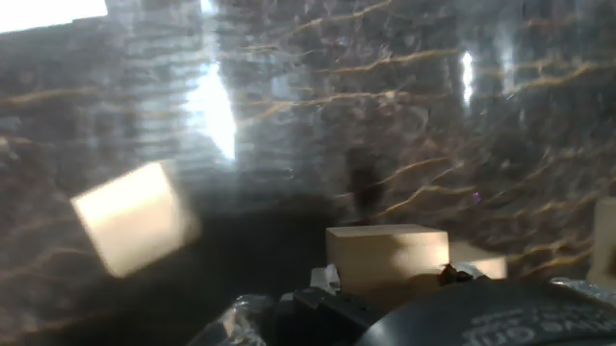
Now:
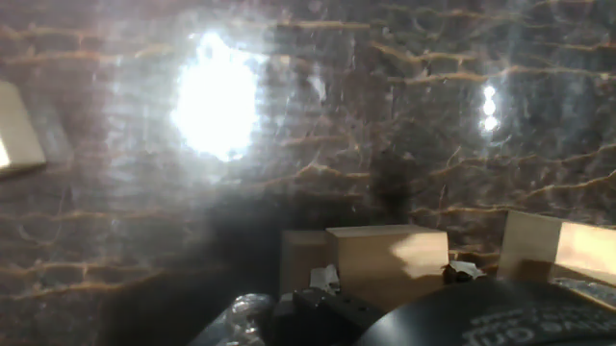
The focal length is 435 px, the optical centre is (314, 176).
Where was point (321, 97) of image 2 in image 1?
[423, 125]
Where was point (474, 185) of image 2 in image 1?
[564, 181]
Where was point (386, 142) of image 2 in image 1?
[484, 155]
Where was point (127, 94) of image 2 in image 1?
[259, 152]
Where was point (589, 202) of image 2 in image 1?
out of view
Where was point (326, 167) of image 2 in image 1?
[436, 187]
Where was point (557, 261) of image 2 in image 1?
out of view
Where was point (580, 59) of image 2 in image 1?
out of view
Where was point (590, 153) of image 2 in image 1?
out of view
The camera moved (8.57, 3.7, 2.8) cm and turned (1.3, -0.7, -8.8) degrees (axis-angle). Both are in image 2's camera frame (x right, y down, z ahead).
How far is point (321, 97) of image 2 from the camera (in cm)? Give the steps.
Same point in image 1: (423, 125)
Lens distortion: small
Without the rotation = (423, 125) rotated by (-1.3, 0.7, 8.8) degrees = (434, 152)
Parallax in x = 434 − 321 = 113 px
Pixels from centre = 434 − 314 = 120 px
Depth = (focal length × move right − pixels from centre × move ahead) ÷ parallax = (435 × 8.57 − 120 × 2.8) ÷ 113 = (3727.95 − 336) ÷ 113 = 3391.95 ÷ 113 = 30.0 cm
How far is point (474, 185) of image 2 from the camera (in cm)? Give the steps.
Same point in image 1: (564, 181)
Lens distortion: small
Without the rotation = (564, 181) rotated by (-1.3, 0.7, 8.8) degrees = (567, 230)
Parallax in x = 567 − 474 = 93 px
Pixels from centre = 567 − 314 = 253 px
Depth = (focal length × move right − pixels from centre × move ahead) ÷ parallax = (435 × 8.57 − 253 × 2.8) ÷ 93 = (3727.95 − 708.4) ÷ 93 = 3019.55 ÷ 93 = 32.5 cm
